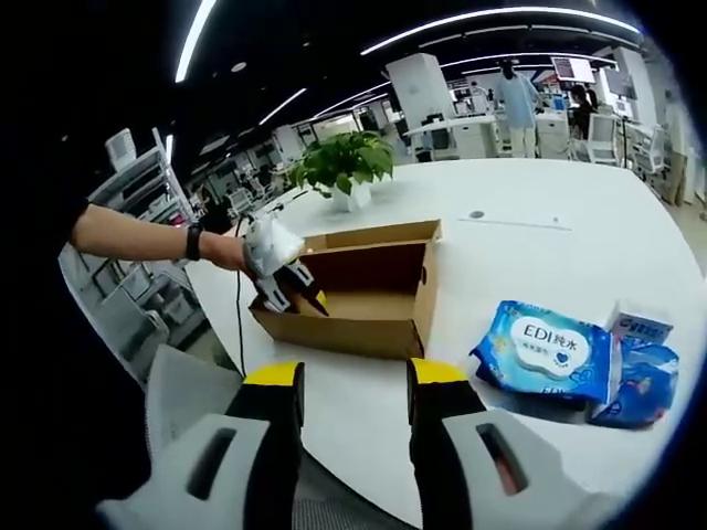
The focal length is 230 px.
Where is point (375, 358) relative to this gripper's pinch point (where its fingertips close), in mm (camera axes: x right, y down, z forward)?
(18, 83, 186)

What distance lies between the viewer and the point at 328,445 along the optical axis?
21.9 centimetres

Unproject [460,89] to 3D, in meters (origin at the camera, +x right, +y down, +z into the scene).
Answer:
(2.570, -4.183, 4.097)

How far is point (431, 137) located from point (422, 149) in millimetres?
315

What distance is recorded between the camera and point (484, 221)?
1.604 ft

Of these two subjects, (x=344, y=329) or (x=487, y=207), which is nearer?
(x=344, y=329)

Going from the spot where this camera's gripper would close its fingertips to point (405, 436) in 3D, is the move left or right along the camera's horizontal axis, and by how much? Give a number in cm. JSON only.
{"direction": "right", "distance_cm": 4.6}

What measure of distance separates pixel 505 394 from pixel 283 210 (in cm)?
137.7

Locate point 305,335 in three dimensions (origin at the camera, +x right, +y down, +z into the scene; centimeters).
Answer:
(-7.7, 11.5, 34.8)

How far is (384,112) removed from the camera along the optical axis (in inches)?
190.52

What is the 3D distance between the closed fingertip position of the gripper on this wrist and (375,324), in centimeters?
13.6

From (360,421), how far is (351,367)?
0.088m

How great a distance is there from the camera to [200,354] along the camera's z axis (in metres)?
1.738

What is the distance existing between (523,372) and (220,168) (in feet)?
21.146

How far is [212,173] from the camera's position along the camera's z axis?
483.8 cm

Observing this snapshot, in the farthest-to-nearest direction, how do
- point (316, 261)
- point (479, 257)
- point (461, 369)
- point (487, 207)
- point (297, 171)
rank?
point (297, 171)
point (487, 207)
point (316, 261)
point (479, 257)
point (461, 369)

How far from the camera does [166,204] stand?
1620 mm

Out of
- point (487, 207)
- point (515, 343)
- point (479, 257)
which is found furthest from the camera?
point (487, 207)

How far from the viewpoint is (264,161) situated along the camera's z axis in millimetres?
5330

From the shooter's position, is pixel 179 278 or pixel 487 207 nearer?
pixel 487 207

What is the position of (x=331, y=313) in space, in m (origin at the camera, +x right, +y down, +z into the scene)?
(-0.042, 0.095, 0.423)

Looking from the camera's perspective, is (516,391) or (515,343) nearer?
(516,391)

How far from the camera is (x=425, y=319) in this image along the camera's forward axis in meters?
0.290

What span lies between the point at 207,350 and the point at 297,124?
18.182 ft

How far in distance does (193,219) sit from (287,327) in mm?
2103

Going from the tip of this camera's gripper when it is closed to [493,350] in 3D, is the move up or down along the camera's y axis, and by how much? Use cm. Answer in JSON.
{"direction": "down", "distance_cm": 4.1}

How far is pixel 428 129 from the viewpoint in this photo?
2.992 meters
